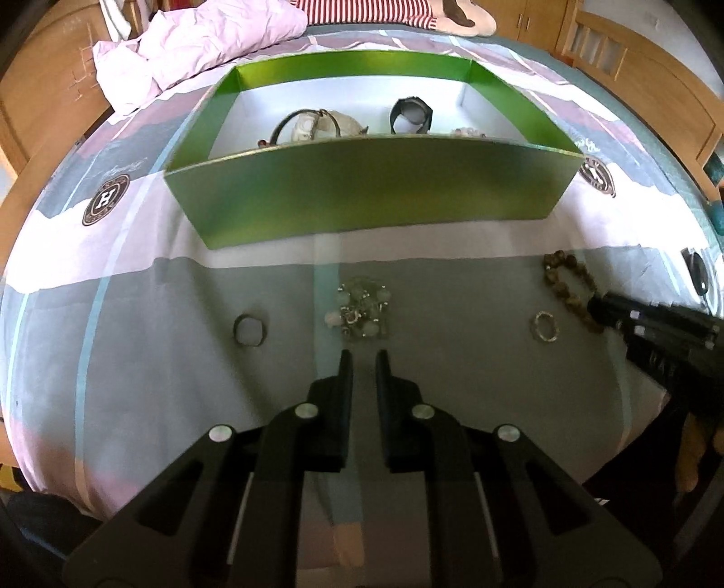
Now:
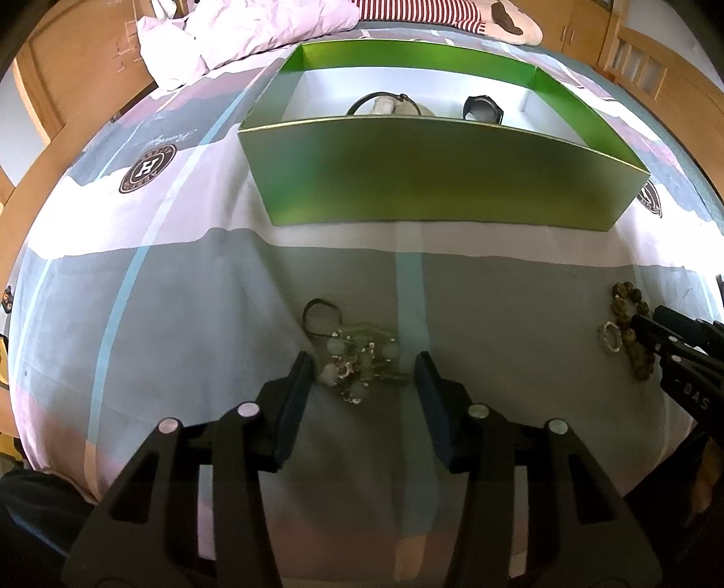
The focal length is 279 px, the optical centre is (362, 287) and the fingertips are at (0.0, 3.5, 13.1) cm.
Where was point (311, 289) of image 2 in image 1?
[240, 306]
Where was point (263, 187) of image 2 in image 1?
[194, 218]
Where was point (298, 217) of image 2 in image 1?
[229, 240]
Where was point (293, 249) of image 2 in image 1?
[224, 270]
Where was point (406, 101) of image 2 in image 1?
[326, 116]
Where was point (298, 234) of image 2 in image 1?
[230, 255]
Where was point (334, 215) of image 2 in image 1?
[260, 235]
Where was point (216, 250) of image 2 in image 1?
[160, 278]
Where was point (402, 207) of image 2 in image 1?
[322, 221]
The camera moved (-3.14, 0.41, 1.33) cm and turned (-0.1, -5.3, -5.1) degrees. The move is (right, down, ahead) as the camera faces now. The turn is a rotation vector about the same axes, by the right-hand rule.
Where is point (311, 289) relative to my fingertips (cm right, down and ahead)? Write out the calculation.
In image 1: (240, 306)
Lens distortion: too large to triangulate
Depth by eye: about 14.6 cm
Right of the camera = (x - centre x) * depth / focal length = (311 - 362) * 14.6 / 279 = -2.7 cm
Down from the camera = (y - centre y) * depth / focal length = (289 - 287) * 14.6 / 279 = 0.1 cm
From the fingertips = (right, down, depth) - fingertips = (-2.7, 0.1, 14.6) - (0.0, 3.5, 13.1) = (-2.7, -3.4, 1.5) cm
Would the fingertips close on that exact spot? no
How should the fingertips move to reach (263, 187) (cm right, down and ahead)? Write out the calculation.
In image 1: (194, 218)
Lens distortion: too large to triangulate
Depth by eye: about 13.7 cm
Right of the camera: about -5.3 cm
Down from the camera: about -5.4 cm
From the fingertips = (right, down, depth) - fingertips = (-5.3, -5.4, 13.7) - (0.0, 3.5, 13.1) = (-5.3, -8.9, 0.6) cm
Would the fingertips close on that exact spot? no
